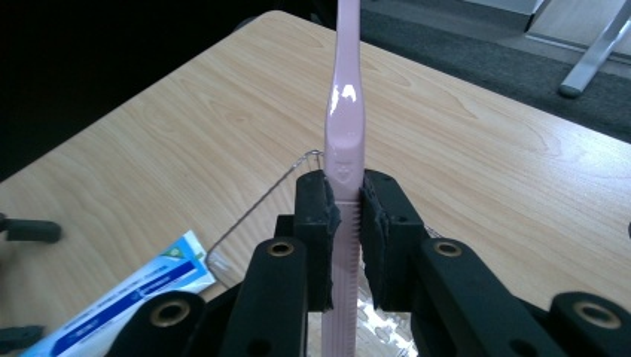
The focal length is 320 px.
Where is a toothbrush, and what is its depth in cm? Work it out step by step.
Position in the image: (335, 134)
Endpoints: (328, 178), (363, 178)
Size in the image = 363 - 328 = 35 px
Physical size ≈ 1.0 cm
Depth = focal length · physical size / size in the image = 320 · 1.0 / 35 = 9.1 cm
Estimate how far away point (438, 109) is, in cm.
35.1
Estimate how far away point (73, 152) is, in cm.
39.7
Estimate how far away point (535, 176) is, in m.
0.290
